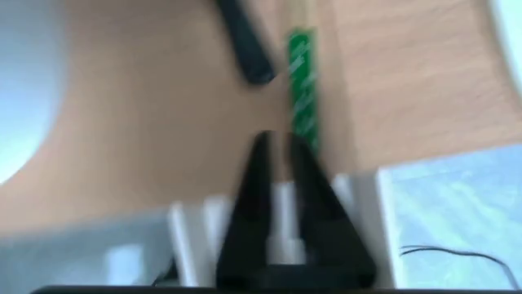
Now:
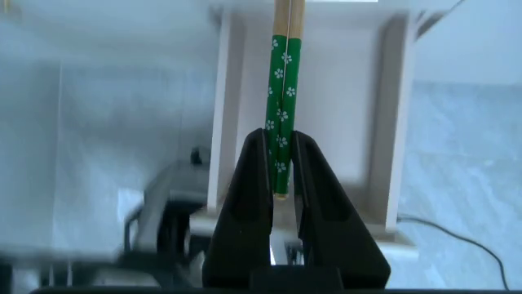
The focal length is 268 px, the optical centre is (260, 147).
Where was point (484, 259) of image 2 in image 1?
[491, 266]
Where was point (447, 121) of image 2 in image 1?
hidden
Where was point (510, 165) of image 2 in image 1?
[489, 172]
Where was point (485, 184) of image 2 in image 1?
[472, 196]
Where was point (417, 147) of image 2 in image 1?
[399, 180]
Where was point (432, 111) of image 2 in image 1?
hidden
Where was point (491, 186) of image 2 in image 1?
[477, 196]
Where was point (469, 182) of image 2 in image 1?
[457, 198]
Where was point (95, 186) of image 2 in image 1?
out of view
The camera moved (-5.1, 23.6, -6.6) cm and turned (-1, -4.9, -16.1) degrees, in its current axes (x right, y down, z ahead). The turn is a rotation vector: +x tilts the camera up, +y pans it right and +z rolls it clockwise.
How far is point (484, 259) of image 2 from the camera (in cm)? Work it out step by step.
In image 1: (491, 266)
Lens distortion: small
With the camera's turn undone = (491, 266) rotated by (1, 4.9, 16.1) degrees = (485, 336)
Shift in y = 336 - 259 = 77 px
Pixels from centre = 336 - 147 = 189 px
Depth = (focal length * move down - pixels from centre * move ahead) / shift = (268 * 23.6 - 189 * (-6.6)) / 77 = (6324.8 - (-1247.4)) / 77 = 7572.2 / 77 = 98.3 cm
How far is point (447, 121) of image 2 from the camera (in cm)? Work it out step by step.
In image 1: hidden, so can't triangulate
Depth ≈ 91.5 cm
